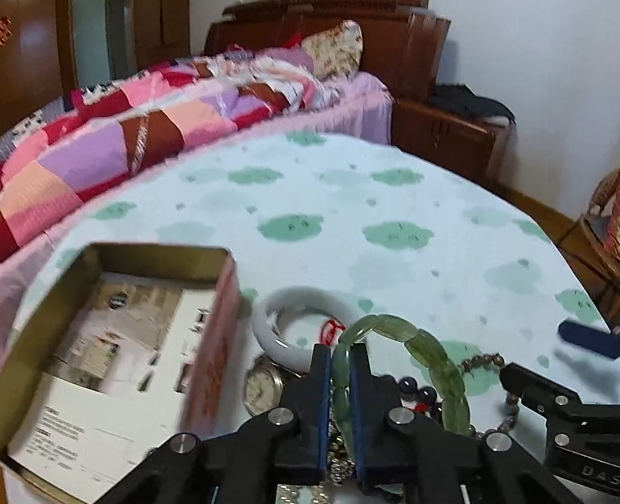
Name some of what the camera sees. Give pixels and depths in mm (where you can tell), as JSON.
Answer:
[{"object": "white bangle", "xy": [304, 301]}, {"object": "green jade bracelet", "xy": [416, 354]}, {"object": "watch", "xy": [263, 388], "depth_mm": 176}, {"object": "open tin box", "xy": [157, 250], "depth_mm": 235}]

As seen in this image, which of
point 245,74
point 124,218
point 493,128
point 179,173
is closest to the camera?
point 124,218

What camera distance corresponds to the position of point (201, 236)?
1.025 feet

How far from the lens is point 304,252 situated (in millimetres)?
292

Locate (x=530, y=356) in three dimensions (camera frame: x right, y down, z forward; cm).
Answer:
(16.6, 7.8, 19.0)

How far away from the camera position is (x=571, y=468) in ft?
0.234

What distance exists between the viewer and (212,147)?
2.950ft

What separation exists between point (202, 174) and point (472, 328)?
36.9 centimetres

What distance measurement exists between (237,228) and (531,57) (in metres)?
1.677

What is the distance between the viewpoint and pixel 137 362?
0.195 meters

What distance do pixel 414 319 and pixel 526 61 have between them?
5.464 ft

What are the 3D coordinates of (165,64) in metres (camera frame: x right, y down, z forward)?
(-1.033, -1.321, 1.786)

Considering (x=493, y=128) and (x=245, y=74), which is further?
(x=245, y=74)

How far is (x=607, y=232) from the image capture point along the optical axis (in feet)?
2.135

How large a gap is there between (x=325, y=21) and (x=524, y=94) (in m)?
1.199

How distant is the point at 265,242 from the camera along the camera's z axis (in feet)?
0.995

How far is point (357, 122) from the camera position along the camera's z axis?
127.3 centimetres

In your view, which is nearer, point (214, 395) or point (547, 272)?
point (214, 395)
